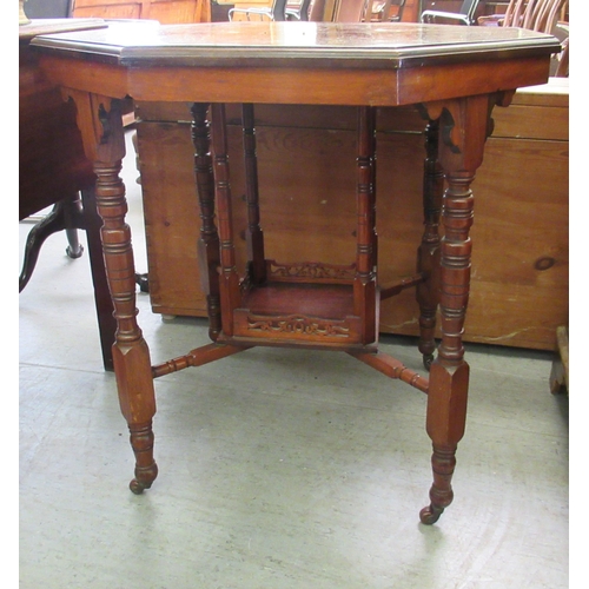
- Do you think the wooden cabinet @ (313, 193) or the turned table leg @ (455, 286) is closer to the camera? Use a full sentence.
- Of the wooden cabinet @ (313, 193) and the turned table leg @ (455, 286), the camera is closer to the turned table leg.
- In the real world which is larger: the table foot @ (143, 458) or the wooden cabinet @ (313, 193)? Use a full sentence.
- Comparing the real dimensions of the table foot @ (143, 458) and the wooden cabinet @ (313, 193), the bigger is the wooden cabinet.
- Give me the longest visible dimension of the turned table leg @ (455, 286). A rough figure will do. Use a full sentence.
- The object referred to as the turned table leg @ (455, 286) is roughly 2 feet long.
